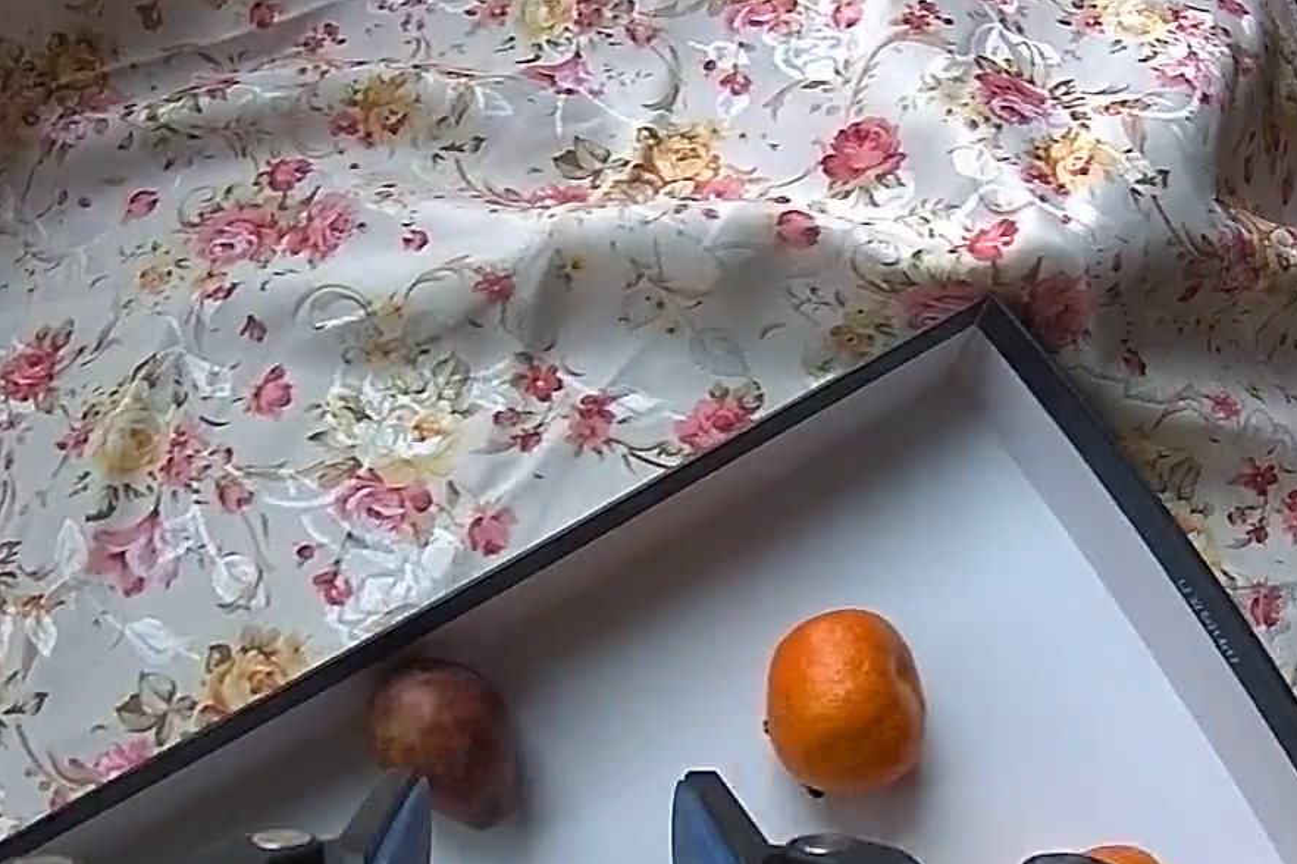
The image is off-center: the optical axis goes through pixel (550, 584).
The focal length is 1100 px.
Where in 3D space is the plum, relative to the camera? Use the camera axes x right, y down, z forward and give the answer in millimeters.
Answer:
(-24, 44, 240)
Report x, y, z in millimeters for the mandarin, relative to the camera, with axes x right, y down, z forward.
Answer:
(63, 38, 234)
